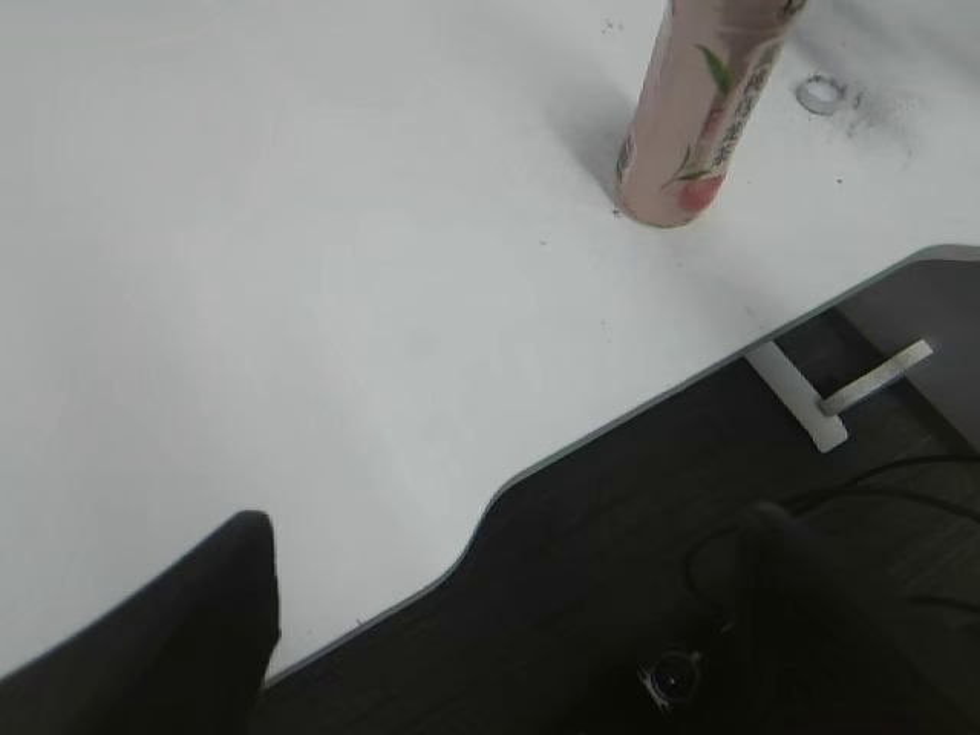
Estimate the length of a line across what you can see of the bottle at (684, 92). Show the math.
Physical size ≈ 4.9 cm
Opposite edges: (647, 75), (746, 121)
Size in pixels = √((746 − 647)² + (121 − 75)²) = 109 px
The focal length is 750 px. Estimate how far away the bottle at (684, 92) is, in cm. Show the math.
Distance from the camera = focal length × physical size ÷ size in pixels = 750 × 4.9 ÷ 109 = 33.7 cm
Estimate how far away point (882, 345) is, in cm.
92.7
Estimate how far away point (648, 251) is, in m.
0.379
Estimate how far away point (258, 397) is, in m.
0.321
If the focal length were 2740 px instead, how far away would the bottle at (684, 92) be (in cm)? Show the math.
Distance from the camera = focal length × physical size ÷ size in pixels = 2740 × 4.9 ÷ 109 = 123.2 cm
